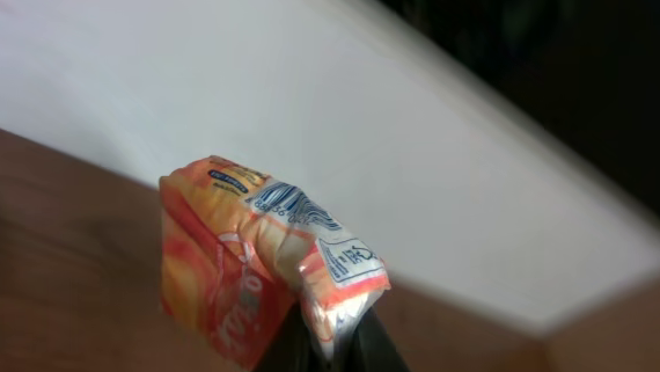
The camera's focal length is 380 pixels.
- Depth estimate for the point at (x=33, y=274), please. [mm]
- 405 mm.
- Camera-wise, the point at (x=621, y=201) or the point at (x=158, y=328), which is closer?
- The point at (x=158, y=328).
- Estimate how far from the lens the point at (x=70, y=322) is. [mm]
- 397 mm.
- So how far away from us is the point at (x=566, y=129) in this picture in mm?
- 652 mm.
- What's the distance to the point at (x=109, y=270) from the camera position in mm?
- 456 mm.
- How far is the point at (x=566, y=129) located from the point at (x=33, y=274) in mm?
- 802 mm.
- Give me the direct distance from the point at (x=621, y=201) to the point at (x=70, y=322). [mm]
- 897 mm.
